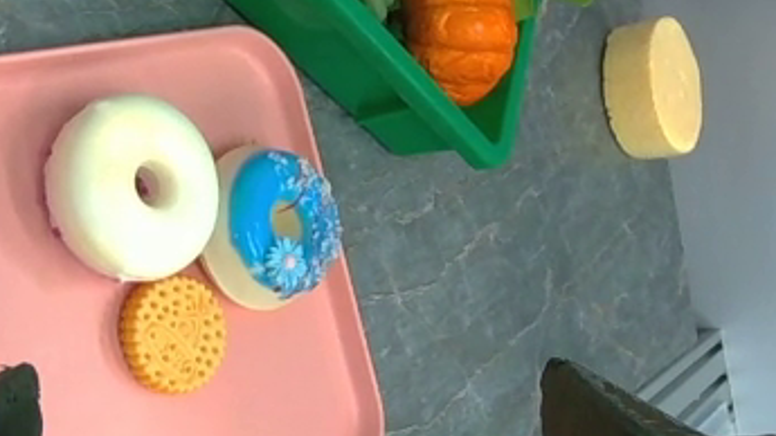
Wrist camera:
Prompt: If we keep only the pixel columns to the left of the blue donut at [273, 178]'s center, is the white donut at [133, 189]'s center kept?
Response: yes

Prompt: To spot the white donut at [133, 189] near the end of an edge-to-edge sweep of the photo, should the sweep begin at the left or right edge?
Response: right

